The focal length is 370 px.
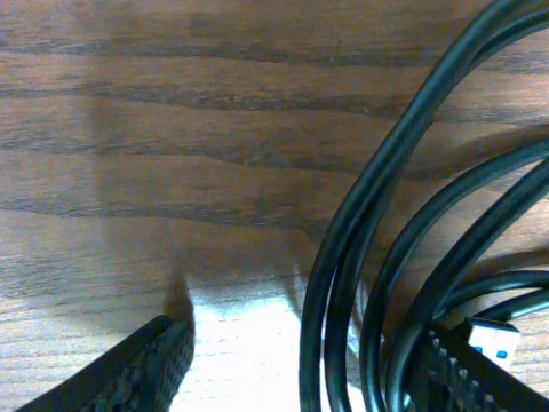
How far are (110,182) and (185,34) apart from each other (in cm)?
3.6

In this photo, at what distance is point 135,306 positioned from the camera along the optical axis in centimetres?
9.5

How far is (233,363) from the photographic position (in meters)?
0.10

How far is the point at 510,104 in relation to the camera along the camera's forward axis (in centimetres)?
8.1

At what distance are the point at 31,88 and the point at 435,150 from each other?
89 mm

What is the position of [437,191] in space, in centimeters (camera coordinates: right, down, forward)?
(3.9, -0.3, 8.7)

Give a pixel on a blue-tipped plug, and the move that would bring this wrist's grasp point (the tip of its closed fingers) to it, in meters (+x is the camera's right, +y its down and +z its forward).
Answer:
[492,341], offset (0.050, 0.000, -0.006)

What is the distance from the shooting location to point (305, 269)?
0.09 metres

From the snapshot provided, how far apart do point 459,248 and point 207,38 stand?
7.4cm

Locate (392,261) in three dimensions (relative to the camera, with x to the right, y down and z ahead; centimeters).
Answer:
(2.9, 1.3, 8.9)

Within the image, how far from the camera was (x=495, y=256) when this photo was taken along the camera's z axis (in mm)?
92

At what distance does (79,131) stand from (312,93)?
5.1 centimetres

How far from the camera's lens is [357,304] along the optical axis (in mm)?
94

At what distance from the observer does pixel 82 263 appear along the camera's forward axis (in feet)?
0.30

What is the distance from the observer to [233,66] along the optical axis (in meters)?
0.08
